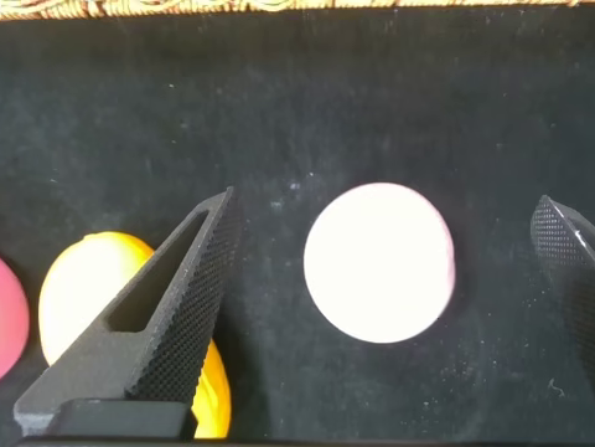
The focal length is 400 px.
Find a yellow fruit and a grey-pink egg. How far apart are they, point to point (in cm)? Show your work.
Yellow fruit: pixel (83, 293), depth: about 15.6 cm
Grey-pink egg: pixel (379, 262), depth: about 15.9 cm
Difference across the image: about 11.7 cm
Depth difference = 15.9 - 15.6 = 0.3 cm
Total distance = sqrt(difference across the image^2 + depth difference^2) = sqrt(11.7^2 + 0.3^2) = 11.7 cm
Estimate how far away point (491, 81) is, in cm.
19.1
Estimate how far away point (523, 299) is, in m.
0.202
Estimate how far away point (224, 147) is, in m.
0.193
